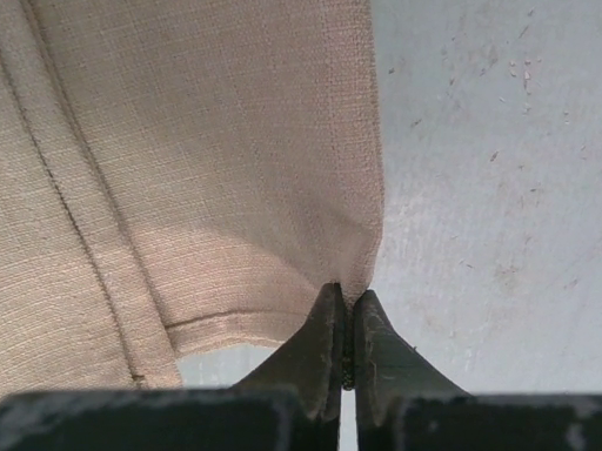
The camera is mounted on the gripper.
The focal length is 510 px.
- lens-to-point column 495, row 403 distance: 3.2 cm.
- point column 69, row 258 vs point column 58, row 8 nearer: Point column 58, row 8.
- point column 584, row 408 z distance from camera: 3.1 cm.
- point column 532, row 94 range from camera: 17.3 cm.
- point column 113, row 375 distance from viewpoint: 18.4 cm.
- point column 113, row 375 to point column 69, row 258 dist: 4.7 cm.
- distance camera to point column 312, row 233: 15.6 cm.
